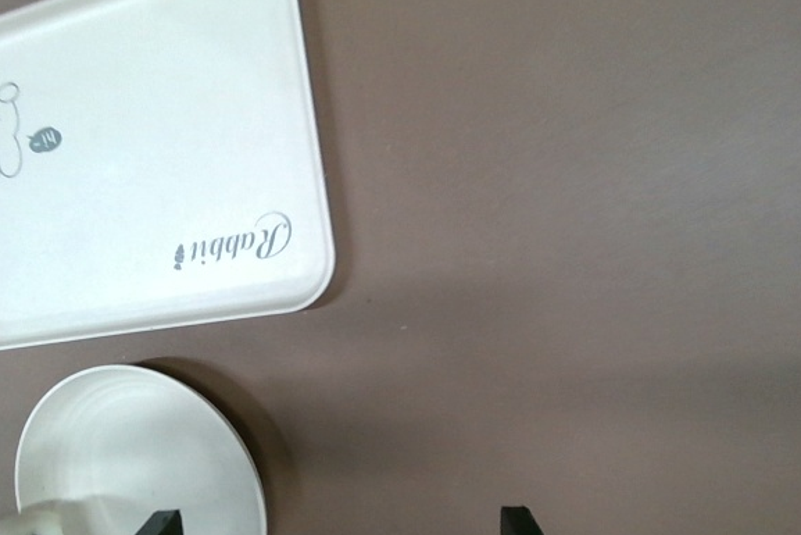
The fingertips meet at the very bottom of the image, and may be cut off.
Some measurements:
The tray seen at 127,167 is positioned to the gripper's left.
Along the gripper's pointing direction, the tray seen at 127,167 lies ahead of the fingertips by 20.9 centimetres.
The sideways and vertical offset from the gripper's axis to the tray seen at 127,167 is 15.4 centimetres to the left and 13.9 centimetres up.
